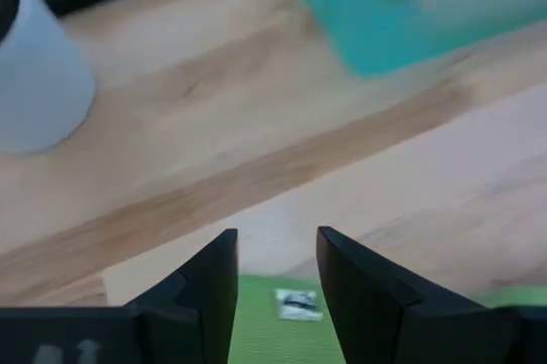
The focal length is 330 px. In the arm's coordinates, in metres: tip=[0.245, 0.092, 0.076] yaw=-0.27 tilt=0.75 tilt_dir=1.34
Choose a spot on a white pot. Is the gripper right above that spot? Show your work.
White pot: pixel (14, 85)
Where the gripper would land: (269, 275)
Gap right in the image ≈ -0.137 m
Gap up in the image ≈ 0.095 m
Image right, in the arm's axes = (cos(yaw), sin(yaw)) = (cos(-0.27), sin(-0.27)) = (0.964, -0.267)
Image up, in the arm's axes = (-sin(yaw), cos(yaw)) = (0.267, 0.964)
Move = gap right × image right + gap up × image up = -0.137 × (0.964, -0.267) + 0.095 × (0.267, 0.964) = (-0.107, 0.128) m
Goal = tip + move = (0.245, 0.092) + (-0.107, 0.128) = (0.138, 0.220) m
Distance to move = √((-0.107)² + 0.128²) = 0.167 m
Lined up (within 0.02 m)? 0.167 ≥ 0.02, so no
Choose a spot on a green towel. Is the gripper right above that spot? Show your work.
Green towel: pixel (266, 311)
Where the gripper would land: (269, 275)
Gap right in the image ≈ -0.002 m
Gap up in the image ≈ -0.019 m
Image right, in the arm's axes = (cos(yaw), sin(yaw)) = (cos(-0.27), sin(-0.27)) = (0.964, -0.267)
Image up, in the arm's axes = (-sin(yaw), cos(yaw)) = (0.267, 0.964)
Move = gap right × image right + gap up × image up = -0.002 × (0.964, -0.267) + (-0.019) × (0.267, 0.964) = (-0.007, -0.018) m
Goal = tip + move = (0.245, 0.092) + (-0.007, -0.018) = (0.238, 0.074) m
Distance to move = √((-0.007)² + (-0.018)²) = 0.019 m
Lined up (within 0.02 m)? 0.019 < 0.02, so yes
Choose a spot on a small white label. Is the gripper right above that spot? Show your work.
Small white label: pixel (295, 302)
Where the gripper would land: (269, 275)
Gap right in the image ≈ 0.013 m
Gap up in the image ≈ -0.015 m
Image right, in the arm's axes = (cos(yaw), sin(yaw)) = (cos(-0.27), sin(-0.27)) = (0.964, -0.267)
Image up, in the arm's axes = (-sin(yaw), cos(yaw)) = (0.267, 0.964)
Move = gap right × image right + gap up × image up = 0.013 × (0.964, -0.267) + (-0.015) × (0.267, 0.964) = (0.009, -0.018) m
Goal = tip + move = (0.245, 0.092) + (0.009, -0.018) = (0.254, 0.074) m
Distance to move = √(0.009² + (-0.018)²) = 0.02012 m
Lined up (within 0.02 m)? 0.02012 ≥ 0.02, so no
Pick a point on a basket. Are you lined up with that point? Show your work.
Basket: pixel (424, 36)
Where the gripper would land: (269, 275)
Gap right in the image ≈ 0.113 m
Gap up in the image ≈ 0.156 m
Image right, in the arm's axes = (cos(yaw), sin(yaw)) = (cos(-0.27), sin(-0.27)) = (0.964, -0.267)
Image up, in the arm's axes = (-sin(yaw), cos(yaw)) = (0.267, 0.964)
Move = gap right × image right + gap up × image up = 0.113 × (0.964, -0.267) + 0.156 × (0.267, 0.964) = (0.151, 0.120) m
Goal = tip + move = (0.245, 0.092) + (0.151, 0.120) = (0.396, 0.212) m
Distance to move = √(0.151² + 0.120²) = 0.193 m
Lined up (within 0.02 m)? 0.193 ≥ 0.02, so no
